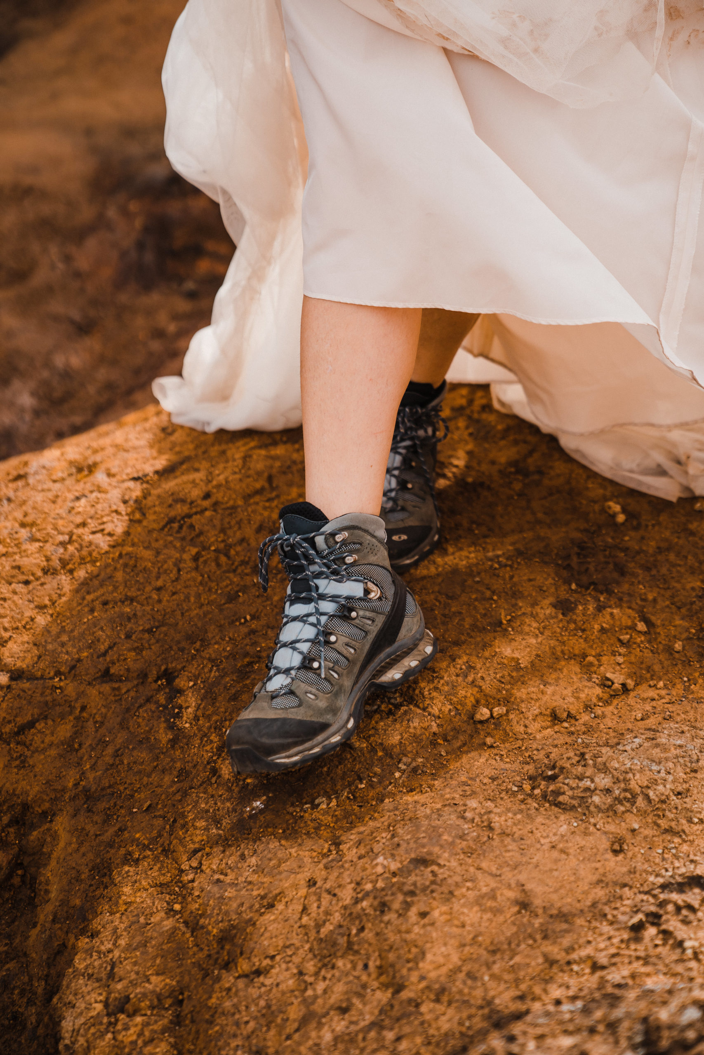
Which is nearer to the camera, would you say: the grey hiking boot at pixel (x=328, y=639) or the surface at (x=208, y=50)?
The grey hiking boot at pixel (x=328, y=639).
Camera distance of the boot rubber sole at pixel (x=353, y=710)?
0.750 meters.
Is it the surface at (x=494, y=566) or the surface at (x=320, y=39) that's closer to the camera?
The surface at (x=320, y=39).
